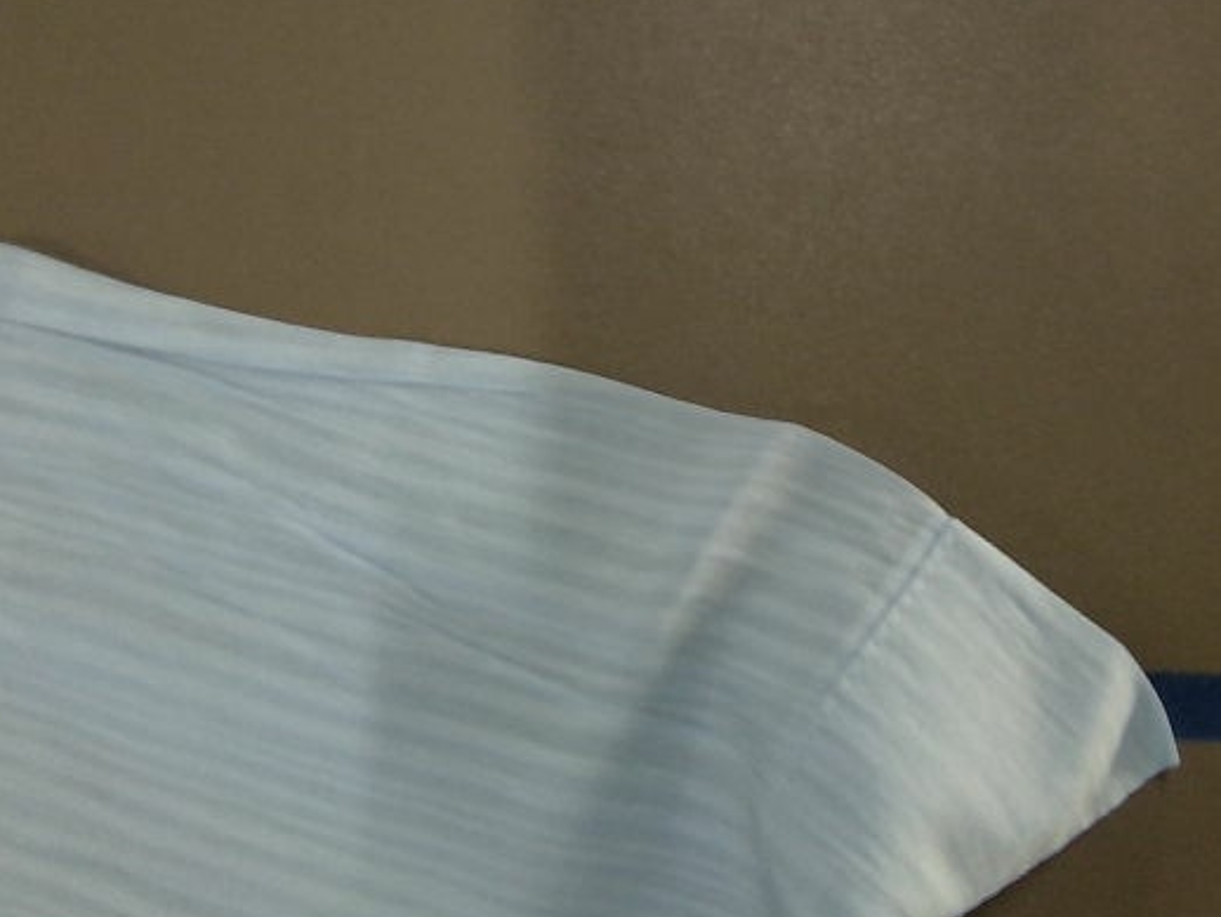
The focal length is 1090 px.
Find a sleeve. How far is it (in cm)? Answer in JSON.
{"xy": [988, 722], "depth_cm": 15.7}
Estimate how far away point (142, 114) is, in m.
0.183
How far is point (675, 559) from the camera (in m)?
0.170
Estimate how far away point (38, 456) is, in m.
0.178
